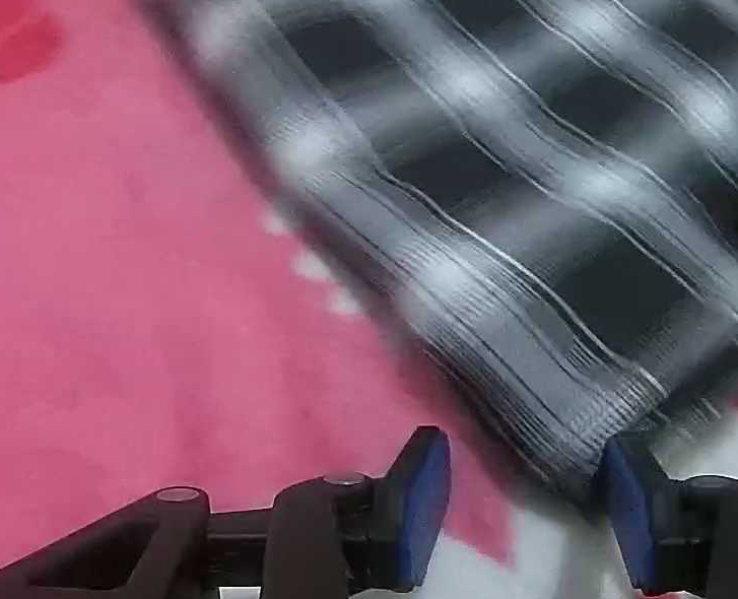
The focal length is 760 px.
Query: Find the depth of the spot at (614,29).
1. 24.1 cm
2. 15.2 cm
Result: 1
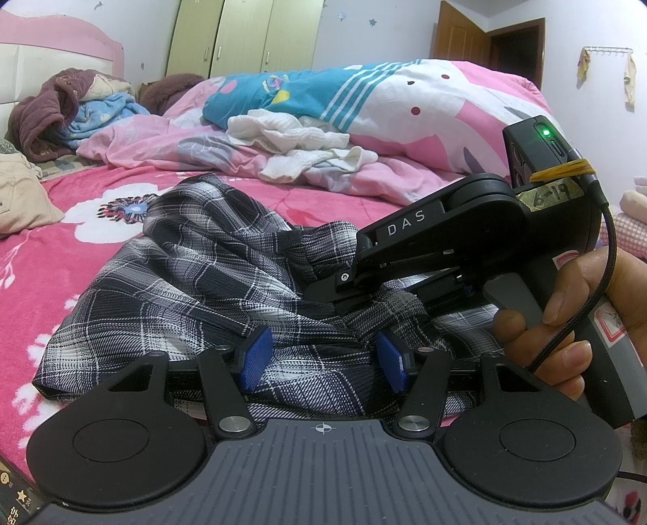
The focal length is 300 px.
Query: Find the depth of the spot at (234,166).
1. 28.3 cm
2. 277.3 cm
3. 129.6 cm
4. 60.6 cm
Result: 4
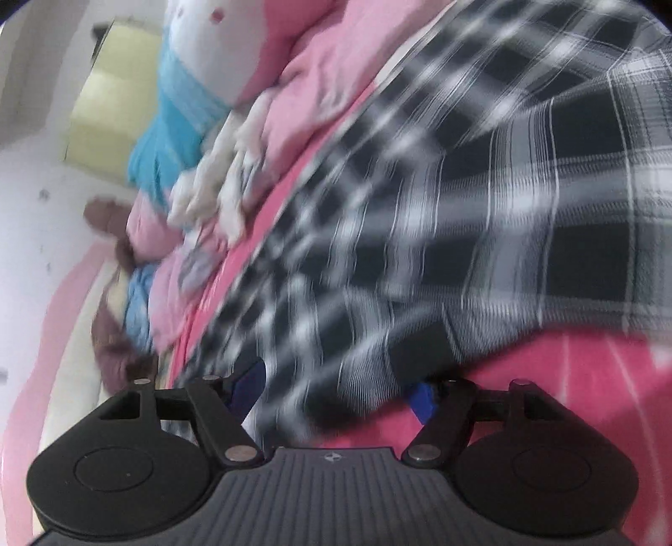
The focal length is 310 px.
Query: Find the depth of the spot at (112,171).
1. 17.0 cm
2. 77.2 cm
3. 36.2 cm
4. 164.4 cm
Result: 4
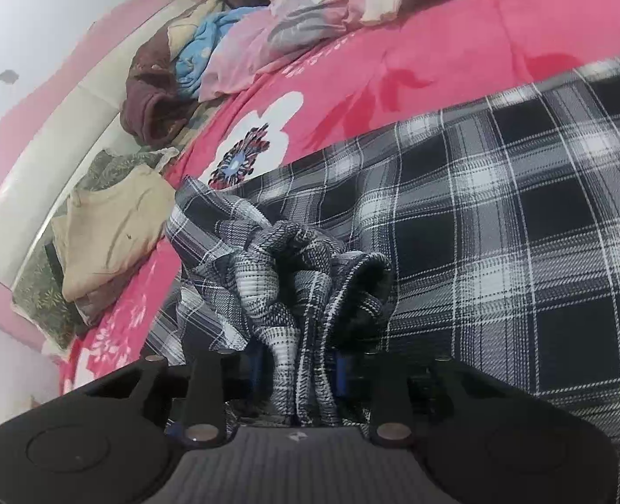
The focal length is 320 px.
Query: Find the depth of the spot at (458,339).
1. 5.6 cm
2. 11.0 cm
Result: 2
